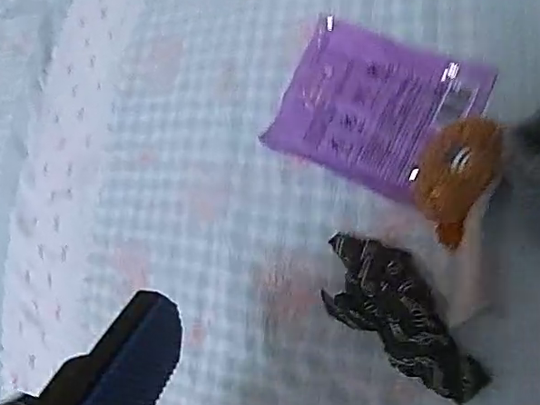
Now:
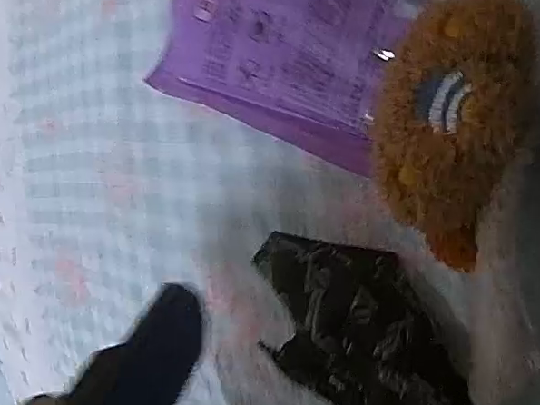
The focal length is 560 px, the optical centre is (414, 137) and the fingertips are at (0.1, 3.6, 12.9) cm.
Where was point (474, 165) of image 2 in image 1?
[469, 187]
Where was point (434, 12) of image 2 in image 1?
[454, 125]
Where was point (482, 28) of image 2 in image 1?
[479, 132]
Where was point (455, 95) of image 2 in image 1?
[465, 156]
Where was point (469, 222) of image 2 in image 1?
[461, 219]
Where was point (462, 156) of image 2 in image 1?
[464, 182]
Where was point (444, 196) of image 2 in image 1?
[452, 202]
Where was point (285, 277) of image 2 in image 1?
[350, 249]
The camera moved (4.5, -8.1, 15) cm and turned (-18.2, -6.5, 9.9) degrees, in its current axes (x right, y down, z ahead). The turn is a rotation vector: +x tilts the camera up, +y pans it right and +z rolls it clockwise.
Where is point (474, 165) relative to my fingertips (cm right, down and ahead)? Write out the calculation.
Match in image 1: (469, 187)
Lens distortion: small
Corrected for the turn = (469, 187) rotated by (18.2, 6.5, -9.9) degrees = (529, -10)
Shift in y = -10 - 165 = -175 px
Pixels from centre = -10 - 137 = -147 px
Depth = (focal length * move down - pixels from centre * move ahead) / shift = (560 * (-8.1) - (-147) * 15) / (-175) = (-4536 - (-2205)) / (-175) = -2331 / (-175) = 13.3 cm
Right of the camera = (x - centre x) * depth / focal length = (474 - 414) * 13.3 / 560 = 1.4 cm
Down from the camera = (y - centre y) * depth / focal length = (165 - 137) * 13.3 / 560 = 0.7 cm
From the fingertips = (right, down, depth) - fingertips = (1.4, 0.7, 13.3) - (0.1, 3.6, 12.9) = (1.3, -2.9, 0.4) cm
Would closing now pinch that exact spot? no
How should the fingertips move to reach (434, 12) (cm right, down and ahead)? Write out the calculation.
Match in image 1: (454, 125)
Lens distortion: small
Corrected for the turn = (454, 125) rotated by (18.2, 6.5, -9.9) degrees = (504, -75)
Shift in y = -75 - 12 = -87 px
Pixels from centre = -75 - 137 = -212 px
Depth = (focal length * move down - pixels from centre * move ahead) / shift = (560 * (-8.1) - (-212) * 15) / (-87) = (-4536 - (-3180)) / (-87) = -1356 / (-87) = 15.6 cm
Right of the camera = (x - centre x) * depth / focal length = (434 - 414) * 15.6 / 560 = 0.6 cm
Down from the camera = (y - centre y) * depth / focal length = (12 - 137) * 15.6 / 560 = -3.5 cm
From the fingertips = (right, down, depth) - fingertips = (0.6, -3.5, 15.6) - (0.1, 3.6, 12.9) = (0.5, -7.1, 2.7) cm
Would closing now pinch that exact spot? no
